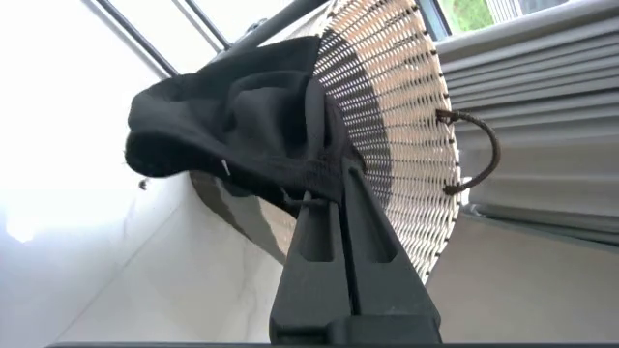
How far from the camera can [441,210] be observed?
56.9 centimetres

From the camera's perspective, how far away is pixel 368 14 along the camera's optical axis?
1.720 ft

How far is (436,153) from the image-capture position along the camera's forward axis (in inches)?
22.51

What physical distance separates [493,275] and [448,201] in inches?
31.77

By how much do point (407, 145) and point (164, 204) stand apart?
1.748 ft

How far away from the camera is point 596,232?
110.7 cm

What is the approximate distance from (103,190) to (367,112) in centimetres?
56.0

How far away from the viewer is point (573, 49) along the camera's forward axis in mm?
756

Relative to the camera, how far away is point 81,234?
611 millimetres

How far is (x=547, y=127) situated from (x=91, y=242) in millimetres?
1215

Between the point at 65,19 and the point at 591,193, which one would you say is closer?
the point at 65,19

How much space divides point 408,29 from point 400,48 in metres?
0.035

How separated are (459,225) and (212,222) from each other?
3.486ft

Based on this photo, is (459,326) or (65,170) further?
(459,326)

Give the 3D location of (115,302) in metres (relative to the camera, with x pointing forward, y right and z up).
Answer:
(0.648, -0.398, -0.267)

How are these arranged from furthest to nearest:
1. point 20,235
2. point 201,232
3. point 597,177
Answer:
1. point 597,177
2. point 201,232
3. point 20,235

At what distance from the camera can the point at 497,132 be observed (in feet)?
3.376

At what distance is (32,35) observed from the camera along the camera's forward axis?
0.556 meters

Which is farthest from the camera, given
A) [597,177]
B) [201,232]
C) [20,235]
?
[597,177]

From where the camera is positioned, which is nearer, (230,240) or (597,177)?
(230,240)

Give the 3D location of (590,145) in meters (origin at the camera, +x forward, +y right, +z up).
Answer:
(0.936, 0.850, 0.085)

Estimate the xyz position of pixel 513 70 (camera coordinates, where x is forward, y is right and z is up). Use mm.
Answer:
(863, 568, 286)

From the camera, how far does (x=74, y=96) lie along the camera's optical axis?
23.43 inches
